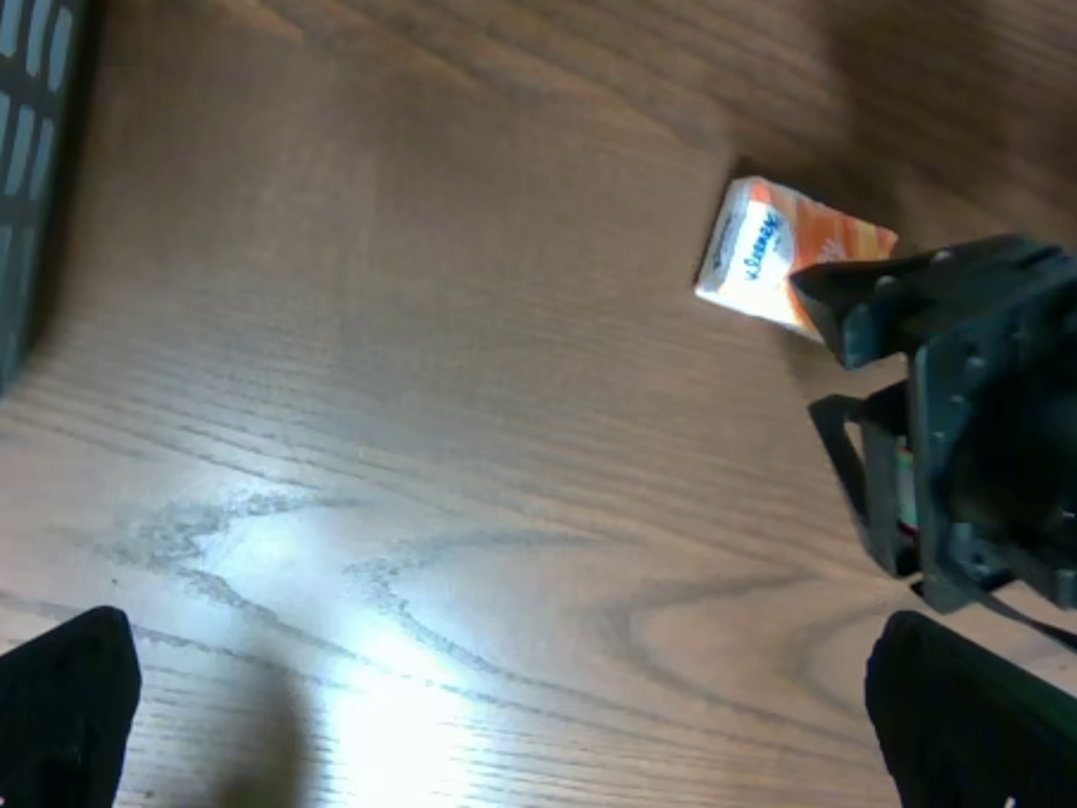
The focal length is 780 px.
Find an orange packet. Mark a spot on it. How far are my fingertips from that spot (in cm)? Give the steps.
Where the fingertips would meet: pixel (489, 655), depth ~ 9.5 cm
Orange packet: pixel (781, 234), depth ~ 31.1 cm
Ahead = object depth - fingertip depth = 31.1 - 9.5 = 21.6 cm
Right of the fingertips ~ 11.5 cm
Down from the fingertips ~ -9.4 cm
Distance = sqrt(ahead**2 + right**2 + down**2) = sqrt(21.6**2 + 11.5**2 + (-9.4)**2) = 26.2 cm
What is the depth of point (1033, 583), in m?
0.193
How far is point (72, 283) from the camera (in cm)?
30.5
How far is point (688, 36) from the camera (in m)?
0.331
